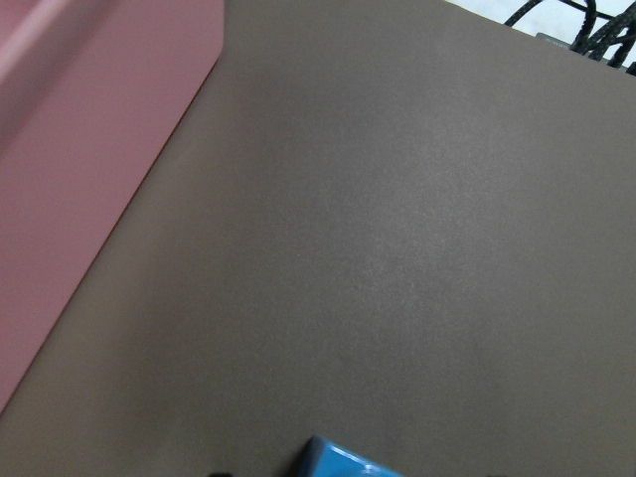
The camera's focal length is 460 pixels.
Find the depth of the surface at (256, 67).
1. 8.8 inches
2. 18.1 inches
Answer: 1.
Is it more than 3 inches from the camera to the surface at (10, 174)?
1. Yes
2. No
Answer: 1.
Is the surface at (337, 49) at a shallower depth than the surface at (493, 288)?
1. Yes
2. No
Answer: 2.
Estimate depth: the surface at (19, 388).
1. 6.5 inches
2. 9.5 inches
Answer: 1.
how far away is the surface at (615, 399) from the camera in this shot
1. 4.0 inches
2. 2.1 inches
3. 7.4 inches
4. 1.1 inches
Answer: 3.
Please compute the straight-line distance between the surface at (615, 399) and the surface at (10, 174).
1. 4.8 inches
2. 16.4 inches
3. 8.9 inches
Answer: 3.
how far is it the surface at (19, 388) to the surface at (493, 288)
1. 23.2 inches
2. 7.4 inches
3. 13.1 inches
Answer: 2.
